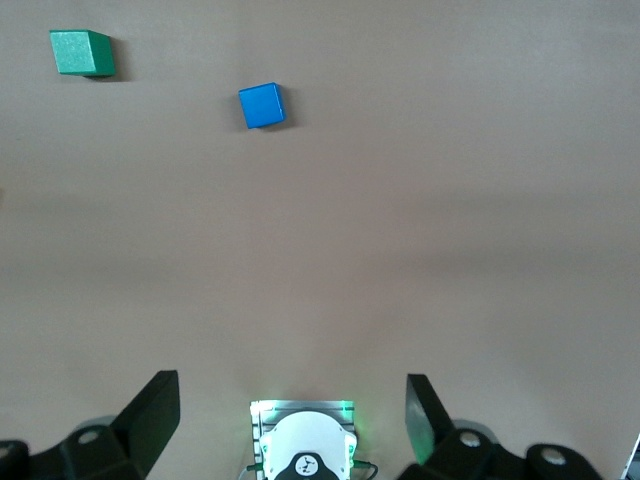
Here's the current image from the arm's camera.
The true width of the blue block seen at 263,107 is 54 mm.
